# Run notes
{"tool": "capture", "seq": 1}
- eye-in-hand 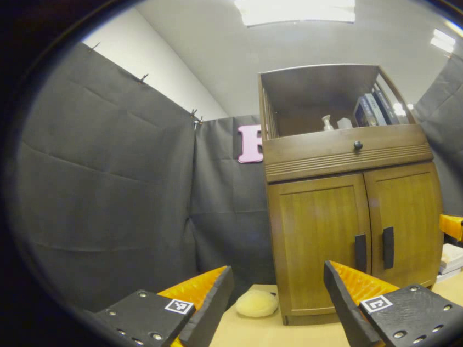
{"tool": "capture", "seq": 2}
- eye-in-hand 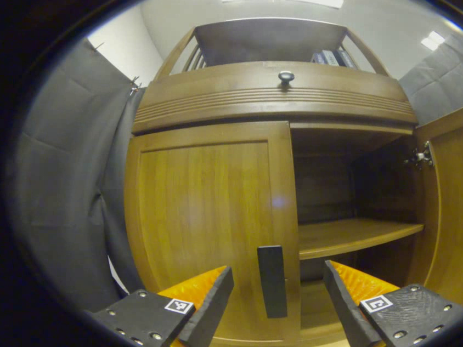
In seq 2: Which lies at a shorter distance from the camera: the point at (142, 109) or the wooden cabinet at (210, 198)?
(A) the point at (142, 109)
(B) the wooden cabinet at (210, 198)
B
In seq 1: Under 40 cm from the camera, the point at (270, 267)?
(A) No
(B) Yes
A
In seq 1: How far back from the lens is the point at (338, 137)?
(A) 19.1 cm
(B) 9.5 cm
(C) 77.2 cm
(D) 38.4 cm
D
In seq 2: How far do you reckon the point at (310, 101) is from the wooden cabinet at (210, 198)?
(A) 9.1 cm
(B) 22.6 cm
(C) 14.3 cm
B
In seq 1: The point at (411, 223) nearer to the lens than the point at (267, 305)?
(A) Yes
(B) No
A
